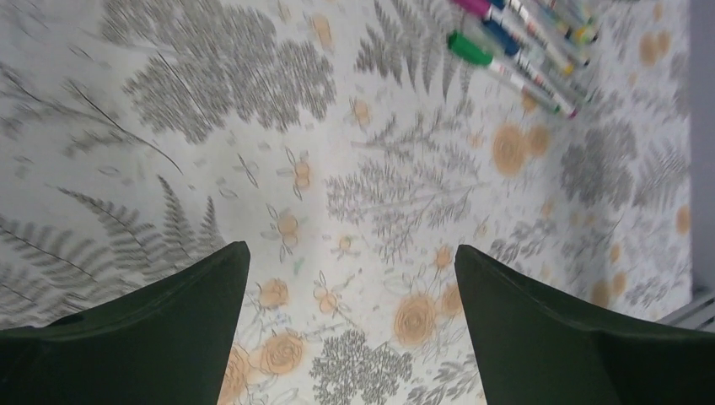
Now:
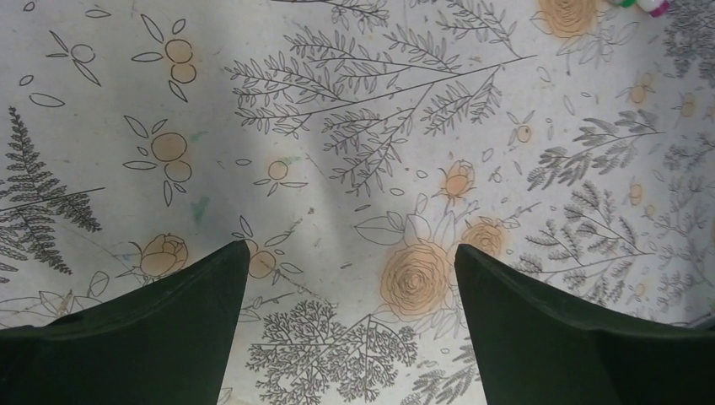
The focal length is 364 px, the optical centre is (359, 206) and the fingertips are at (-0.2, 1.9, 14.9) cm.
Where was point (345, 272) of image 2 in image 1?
[374, 312]
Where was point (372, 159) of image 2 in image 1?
[397, 240]
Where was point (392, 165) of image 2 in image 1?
[408, 244]
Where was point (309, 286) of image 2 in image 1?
[353, 320]
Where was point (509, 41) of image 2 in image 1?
[477, 173]
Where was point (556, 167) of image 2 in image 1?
[500, 251]
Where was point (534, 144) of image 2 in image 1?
[488, 236]
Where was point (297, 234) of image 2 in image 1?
[350, 284]
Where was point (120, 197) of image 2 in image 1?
[256, 254]
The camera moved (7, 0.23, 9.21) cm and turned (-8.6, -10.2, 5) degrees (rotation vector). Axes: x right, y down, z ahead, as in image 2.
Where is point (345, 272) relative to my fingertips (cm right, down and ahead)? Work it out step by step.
Match in image 1: (374, 312)
Lens distortion: small
With the camera's turn undone = (374, 312) rotated by (8.6, 10.2, -5) degrees = (445, 252)
Shift in x = 445 - 345 = 100 px
Pixels from centre = 445 - 359 = 86 px
Depth = (focal length · move right - pixels from centre · move ahead) / shift = (364 · 7 - 86 · 9.21) / 100 = (2548 - 792.06) / 100 = 1755.94 / 100 = 17.6 cm
Right of the camera = (x - centre x) · depth / focal length = (345 - 359) · 17.6 / 364 = -0.7 cm
Down from the camera = (y - centre y) · depth / focal length = (272 - 206) · 17.6 / 364 = 3.2 cm
From the fingertips = (right, down, depth) - fingertips = (-0.7, 3.2, 17.6) - (-0.2, 1.9, 14.9) = (-0.5, 1.3, 2.7) cm
Would the fingertips close on that exact spot? no
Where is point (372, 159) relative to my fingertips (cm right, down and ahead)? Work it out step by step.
Match in image 1: (397, 240)
Lens distortion: small
With the camera's turn undone = (397, 240) rotated by (8.6, 10.2, -5) degrees = (465, 179)
Shift in x = 465 - 372 = 93 px
Pixels from centre = 465 - 359 = 106 px
Depth = (focal length · move right - pixels from centre · move ahead) / shift = (364 · 7 - 106 · 9.21) / 93 = (2548 - 976.26) / 93 = 1571.74 / 93 = 16.9 cm
Right of the camera = (x - centre x) · depth / focal length = (372 - 359) · 16.9 / 364 = 0.6 cm
Down from the camera = (y - centre y) · depth / focal length = (159 - 206) · 16.9 / 364 = -2.2 cm
From the fingertips = (right, down, depth) - fingertips = (0.6, -2.2, 16.9) - (-0.2, 1.9, 14.9) = (0.8, -4.1, 2.0) cm
Would the fingertips close on that exact spot? no
